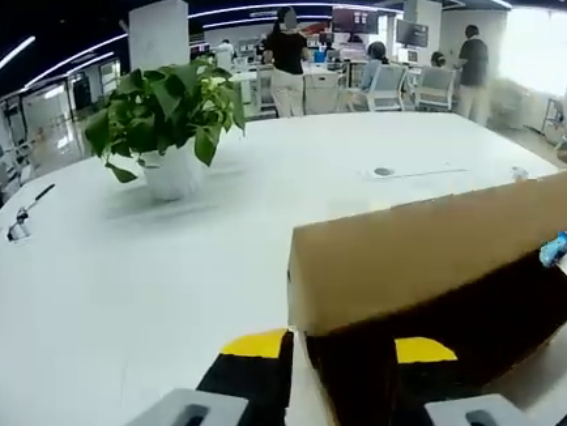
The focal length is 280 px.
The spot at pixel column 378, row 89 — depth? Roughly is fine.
246 centimeters
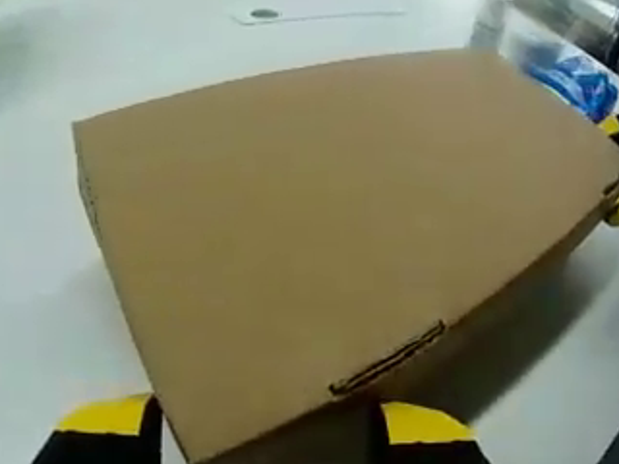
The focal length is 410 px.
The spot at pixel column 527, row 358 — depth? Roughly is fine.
21 centimeters
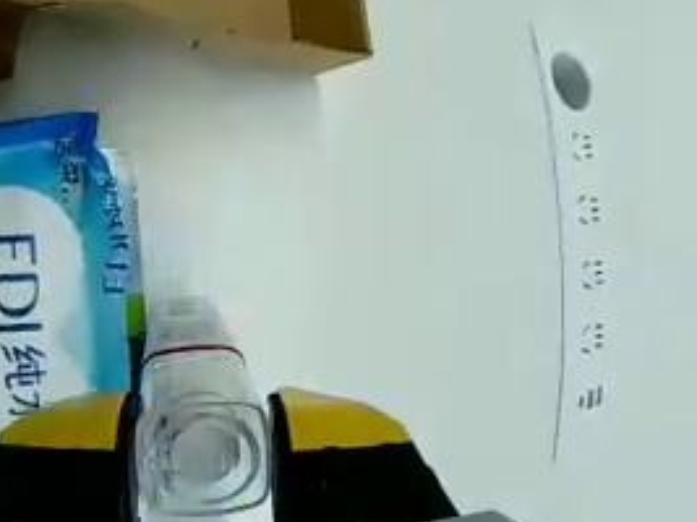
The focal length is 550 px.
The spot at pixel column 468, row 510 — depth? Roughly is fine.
30 centimeters
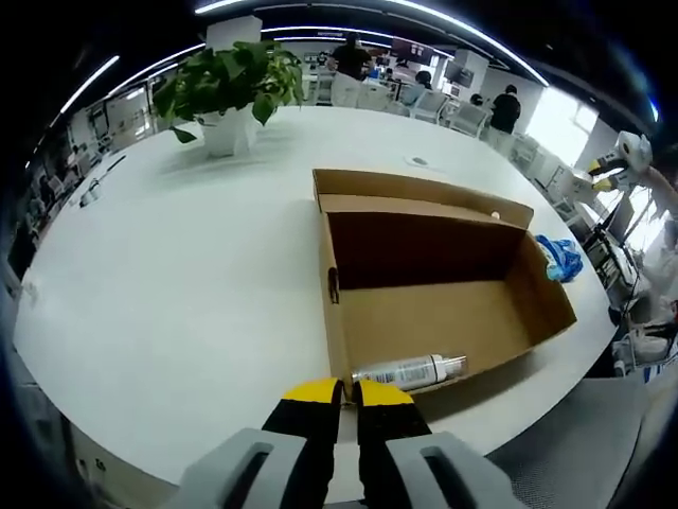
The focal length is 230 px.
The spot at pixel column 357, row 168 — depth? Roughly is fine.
43 centimeters
